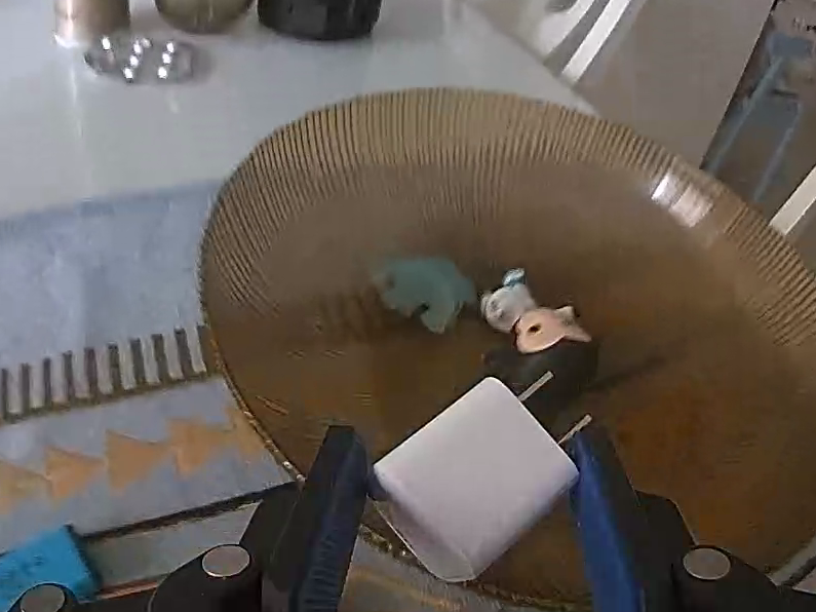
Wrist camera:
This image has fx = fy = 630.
Find the true width of the white square plug block. Measure in cm. -> 3.2 centimetres
Of the two, the little doll and the big round brown ribbed dish, which is closest to the camera? -> the little doll
hey which is further back, the teal toy or the white square plug block -> the teal toy
